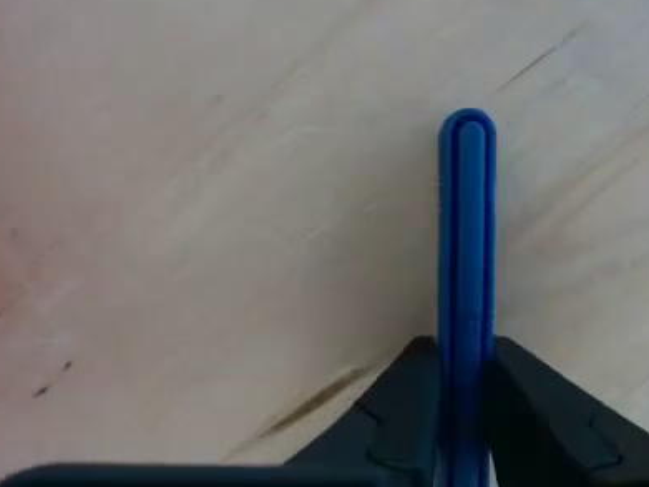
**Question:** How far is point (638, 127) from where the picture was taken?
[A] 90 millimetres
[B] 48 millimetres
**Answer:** [A]

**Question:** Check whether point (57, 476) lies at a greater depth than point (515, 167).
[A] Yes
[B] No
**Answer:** [B]

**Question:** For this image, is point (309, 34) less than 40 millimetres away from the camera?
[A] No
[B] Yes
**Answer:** [A]

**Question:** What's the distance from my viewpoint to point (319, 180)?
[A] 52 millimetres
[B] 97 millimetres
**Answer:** [B]

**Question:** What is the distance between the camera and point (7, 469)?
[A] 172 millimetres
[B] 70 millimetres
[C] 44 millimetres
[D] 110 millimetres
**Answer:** [D]

